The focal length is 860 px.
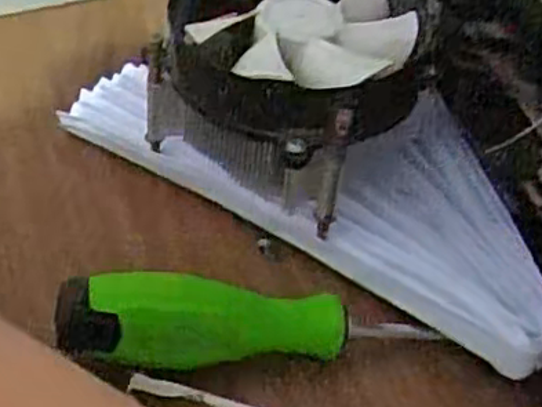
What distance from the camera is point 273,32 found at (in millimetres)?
300

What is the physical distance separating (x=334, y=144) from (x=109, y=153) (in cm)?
10.4

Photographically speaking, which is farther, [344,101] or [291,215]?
[291,215]

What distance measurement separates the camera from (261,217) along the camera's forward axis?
321 mm

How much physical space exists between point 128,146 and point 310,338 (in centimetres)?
10.8

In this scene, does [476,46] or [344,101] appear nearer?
[344,101]

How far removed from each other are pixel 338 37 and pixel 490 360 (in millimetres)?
122

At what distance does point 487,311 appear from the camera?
0.30 metres

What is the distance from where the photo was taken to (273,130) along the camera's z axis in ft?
0.95

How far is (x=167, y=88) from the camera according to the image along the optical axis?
31.6 centimetres

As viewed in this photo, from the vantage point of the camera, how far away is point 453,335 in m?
0.30

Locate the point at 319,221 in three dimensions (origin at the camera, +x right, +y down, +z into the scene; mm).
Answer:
(17, 6, 305)

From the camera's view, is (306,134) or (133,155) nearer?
(306,134)

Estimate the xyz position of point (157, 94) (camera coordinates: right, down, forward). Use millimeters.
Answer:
(-42, -40, 317)

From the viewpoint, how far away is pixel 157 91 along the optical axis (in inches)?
12.47

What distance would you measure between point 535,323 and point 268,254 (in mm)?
98

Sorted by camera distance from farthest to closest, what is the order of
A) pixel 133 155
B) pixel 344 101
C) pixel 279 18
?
pixel 133 155 > pixel 279 18 > pixel 344 101

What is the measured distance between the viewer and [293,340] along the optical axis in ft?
0.97

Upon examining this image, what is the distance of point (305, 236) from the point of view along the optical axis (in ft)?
1.05

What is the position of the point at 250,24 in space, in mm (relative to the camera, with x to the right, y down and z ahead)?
(-7, -64, 309)

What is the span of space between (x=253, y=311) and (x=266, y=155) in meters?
0.05

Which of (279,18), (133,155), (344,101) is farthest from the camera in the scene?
(133,155)

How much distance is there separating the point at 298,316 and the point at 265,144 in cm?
5.9
